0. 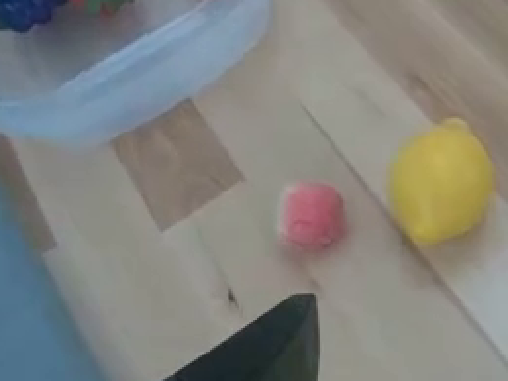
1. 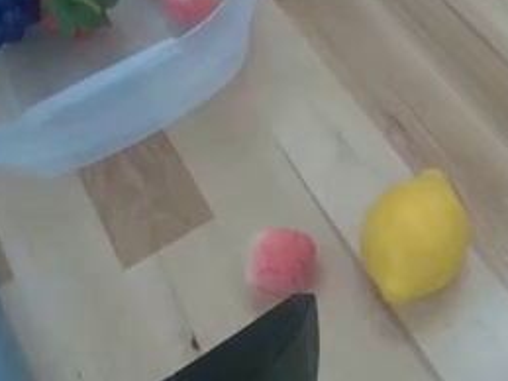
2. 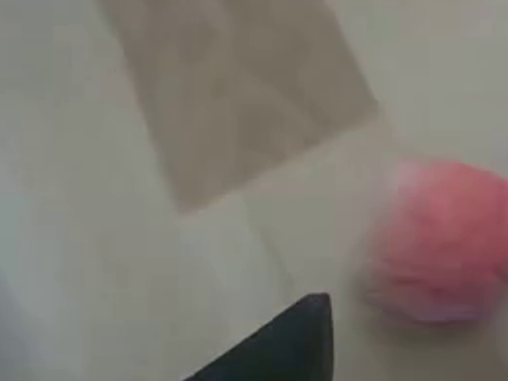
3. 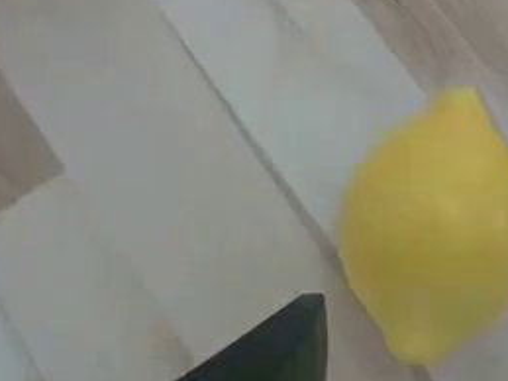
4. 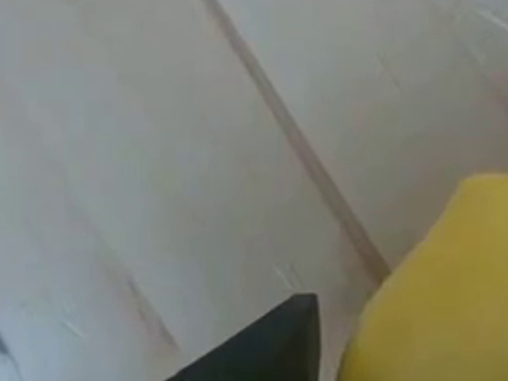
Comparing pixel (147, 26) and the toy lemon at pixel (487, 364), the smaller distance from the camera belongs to the toy lemon at pixel (487, 364).
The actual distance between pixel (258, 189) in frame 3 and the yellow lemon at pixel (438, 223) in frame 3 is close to 0.06 m.
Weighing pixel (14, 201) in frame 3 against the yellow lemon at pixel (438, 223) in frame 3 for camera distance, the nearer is the yellow lemon at pixel (438, 223) in frame 3.
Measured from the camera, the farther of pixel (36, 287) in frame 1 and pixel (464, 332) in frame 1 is pixel (36, 287) in frame 1.
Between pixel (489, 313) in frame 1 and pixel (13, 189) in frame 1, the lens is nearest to pixel (489, 313) in frame 1.
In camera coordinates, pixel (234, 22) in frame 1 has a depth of 0.31 m.
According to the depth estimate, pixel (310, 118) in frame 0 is 0.32 m from the camera.
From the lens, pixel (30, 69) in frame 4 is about 0.13 m away.
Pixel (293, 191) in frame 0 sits 0.27 m from the camera.
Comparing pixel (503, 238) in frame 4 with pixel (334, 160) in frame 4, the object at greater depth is pixel (334, 160) in frame 4.
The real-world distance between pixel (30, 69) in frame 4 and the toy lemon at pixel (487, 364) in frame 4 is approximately 0.10 m.
